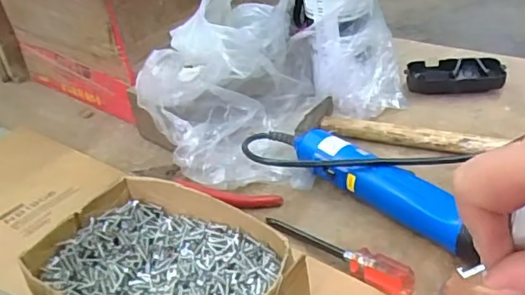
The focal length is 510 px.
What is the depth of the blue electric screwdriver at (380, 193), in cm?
43.8
